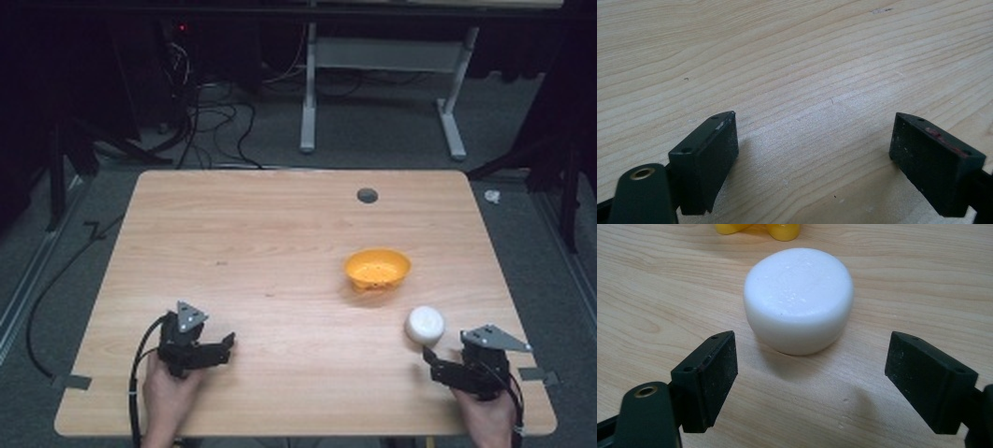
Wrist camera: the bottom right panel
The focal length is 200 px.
If I'm looking through this camera, how far away is the white round puck at pixel (x=798, y=298)? Report lengths in cm. -> 10.7
the white round puck at pixel (x=798, y=298) broader than 11 cm
Return a boolean. -> False
